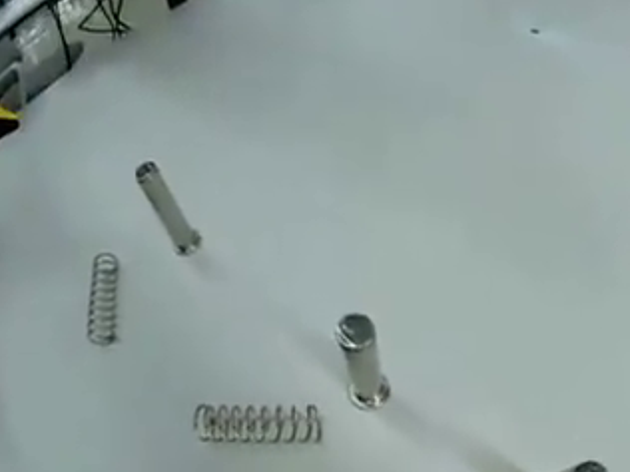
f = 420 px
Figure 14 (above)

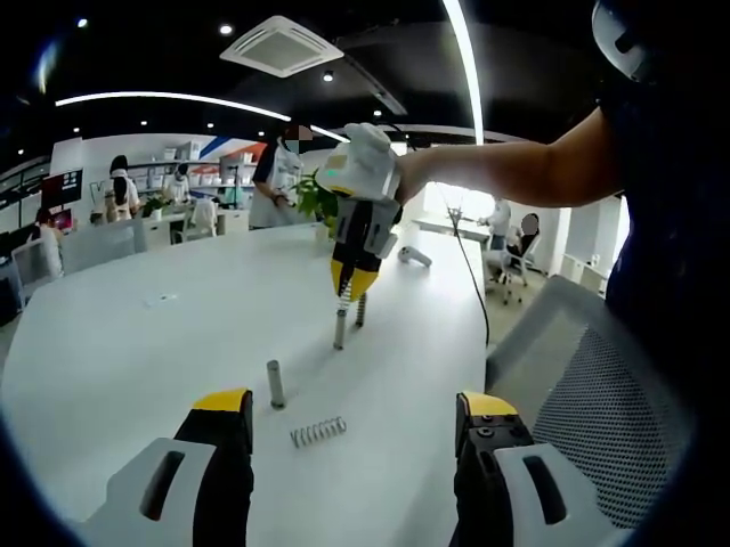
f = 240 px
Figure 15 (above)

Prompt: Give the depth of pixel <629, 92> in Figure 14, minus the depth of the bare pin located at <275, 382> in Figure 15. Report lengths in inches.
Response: 3.1

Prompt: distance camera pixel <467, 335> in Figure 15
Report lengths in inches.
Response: 15.5

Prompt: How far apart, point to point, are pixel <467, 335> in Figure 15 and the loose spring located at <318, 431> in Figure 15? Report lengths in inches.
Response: 12.0

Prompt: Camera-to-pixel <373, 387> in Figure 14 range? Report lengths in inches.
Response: 5.8

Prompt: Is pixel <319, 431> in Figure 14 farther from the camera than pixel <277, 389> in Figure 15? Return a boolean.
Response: false

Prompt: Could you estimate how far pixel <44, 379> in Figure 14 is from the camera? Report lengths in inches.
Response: 7.9

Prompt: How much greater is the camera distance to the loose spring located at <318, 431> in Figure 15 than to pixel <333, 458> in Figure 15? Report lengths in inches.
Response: 1.1

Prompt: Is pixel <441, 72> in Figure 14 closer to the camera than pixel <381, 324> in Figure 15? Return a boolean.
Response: true

